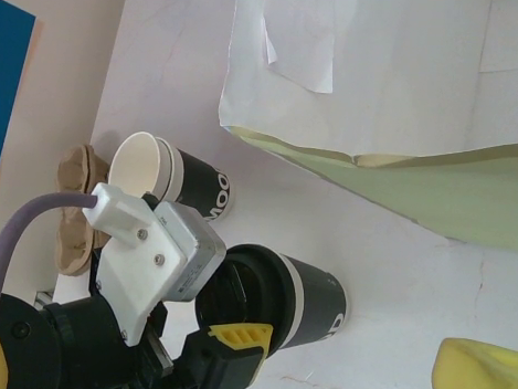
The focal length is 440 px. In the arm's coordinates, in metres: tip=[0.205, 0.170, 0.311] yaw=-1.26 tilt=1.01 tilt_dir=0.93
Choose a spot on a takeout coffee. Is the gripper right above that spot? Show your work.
Takeout coffee: at (309, 297)
Where the gripper would land: (510, 343)
Gap right in the image ≈ -0.111 m
Gap up in the image ≈ 0.034 m
Image right, in the arm's axes = (cos(yaw), sin(yaw)) = (cos(-1.26), sin(-1.26)) = (0.306, -0.952)
Image up, in the arm's axes = (-sin(yaw), cos(yaw)) = (0.952, 0.306)
Move = gap right × image right + gap up × image up = -0.111 × (0.306, -0.952) + 0.034 × (0.952, 0.306) = (-0.002, 0.116) m
Goal = tip + move = (0.205, 0.170) + (-0.002, 0.116) = (0.203, 0.286) m
Distance to move = √((-0.002)² + 0.116²) = 0.116 m
Lined up (within 0.02 m)? 0.116 ≥ 0.02, so no
